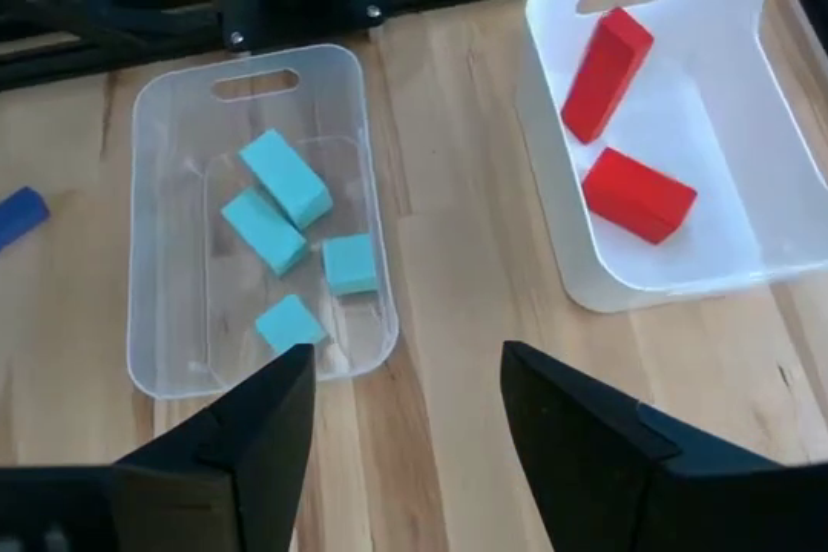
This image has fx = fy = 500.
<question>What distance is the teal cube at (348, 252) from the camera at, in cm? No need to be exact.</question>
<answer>31</answer>
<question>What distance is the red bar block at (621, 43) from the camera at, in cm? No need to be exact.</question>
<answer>27</answer>
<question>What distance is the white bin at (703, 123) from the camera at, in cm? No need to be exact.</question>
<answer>34</answer>
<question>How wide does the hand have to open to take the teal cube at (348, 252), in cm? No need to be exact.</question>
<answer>3</answer>
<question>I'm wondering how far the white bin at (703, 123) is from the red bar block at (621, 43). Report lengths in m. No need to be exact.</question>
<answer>0.13</answer>
